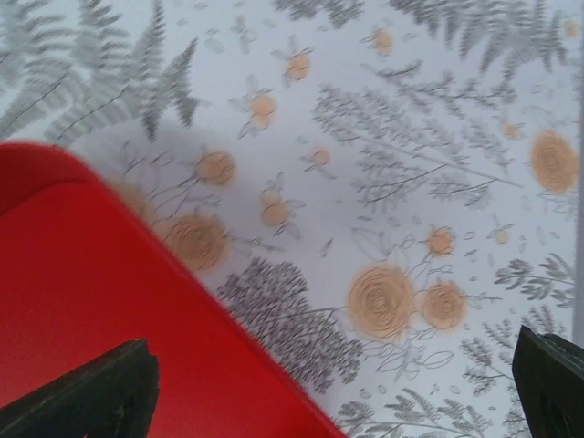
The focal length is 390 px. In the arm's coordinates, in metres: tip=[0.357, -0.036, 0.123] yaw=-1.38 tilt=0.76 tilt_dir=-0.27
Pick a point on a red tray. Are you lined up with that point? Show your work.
Red tray: at (68, 285)
Where the gripper would land, going straight down: (262, 335)
Gap right in the image ≈ -0.086 m
Gap up in the image ≈ 0.024 m
Image right, in the arm's axes = (cos(yaw), sin(yaw)) = (cos(-1.38), sin(-1.38)) = (0.190, -0.982)
Image up, in the arm's axes = (-sin(yaw), cos(yaw)) = (0.982, 0.190)
Move = gap right × image right + gap up × image up = -0.086 × (0.190, -0.982) + 0.024 × (0.982, 0.190) = (0.007, 0.089) m
New position = tip + move = (0.357, -0.036) + (0.007, 0.089) = (0.364, 0.053) m
Length of the move = √(0.007² + 0.089²) = 0.089 m
Lined up (within 0.02 m)? 0.089 ≥ 0.02, so no
